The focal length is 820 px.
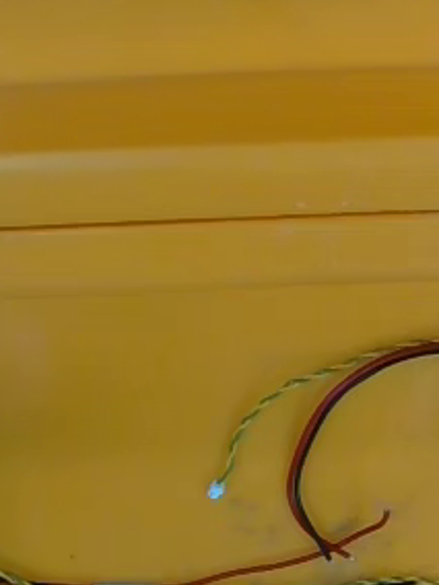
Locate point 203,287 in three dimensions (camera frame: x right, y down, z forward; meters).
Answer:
(-0.003, -0.001, 0.174)

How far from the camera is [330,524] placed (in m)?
0.27

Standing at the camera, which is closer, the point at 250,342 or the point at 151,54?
the point at 151,54

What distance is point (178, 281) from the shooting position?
17.4cm

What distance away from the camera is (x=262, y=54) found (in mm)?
216

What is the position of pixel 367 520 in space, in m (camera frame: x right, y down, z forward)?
(0.050, 0.077, 0.270)

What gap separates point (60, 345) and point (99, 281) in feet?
0.27

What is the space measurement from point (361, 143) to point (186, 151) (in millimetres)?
35

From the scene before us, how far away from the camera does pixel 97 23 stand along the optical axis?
216 millimetres

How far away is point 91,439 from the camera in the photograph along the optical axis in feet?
0.86

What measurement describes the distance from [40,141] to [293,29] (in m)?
0.08

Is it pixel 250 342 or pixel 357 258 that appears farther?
pixel 250 342

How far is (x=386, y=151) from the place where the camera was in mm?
162

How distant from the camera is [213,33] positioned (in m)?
0.21

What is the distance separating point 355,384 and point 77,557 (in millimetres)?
116

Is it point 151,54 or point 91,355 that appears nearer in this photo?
point 151,54

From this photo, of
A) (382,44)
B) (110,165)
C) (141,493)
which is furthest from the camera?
(141,493)

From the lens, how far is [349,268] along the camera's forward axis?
0.17 meters

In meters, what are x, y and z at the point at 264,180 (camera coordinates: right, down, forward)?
(0.009, -0.022, 0.165)

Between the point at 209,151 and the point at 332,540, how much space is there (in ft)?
0.54

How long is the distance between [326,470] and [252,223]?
4.84 inches

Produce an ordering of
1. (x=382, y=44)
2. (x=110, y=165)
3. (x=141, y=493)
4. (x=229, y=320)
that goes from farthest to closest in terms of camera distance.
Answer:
(x=141, y=493) > (x=229, y=320) > (x=382, y=44) > (x=110, y=165)

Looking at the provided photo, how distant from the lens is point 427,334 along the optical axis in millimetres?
242
